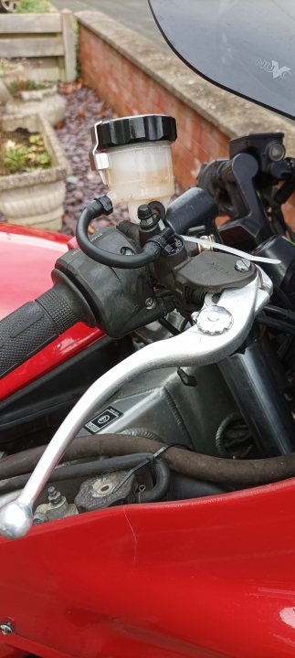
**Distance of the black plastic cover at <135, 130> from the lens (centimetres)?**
Approximately 56.2 centimetres.

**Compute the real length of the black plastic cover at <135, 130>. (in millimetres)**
Approximately 54 millimetres.

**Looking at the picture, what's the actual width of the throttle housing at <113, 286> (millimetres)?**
Approximately 51 millimetres.

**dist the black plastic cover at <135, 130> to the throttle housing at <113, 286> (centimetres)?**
Approximately 10.6 centimetres.

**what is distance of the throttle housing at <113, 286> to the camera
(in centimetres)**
Approximately 55.5 centimetres.

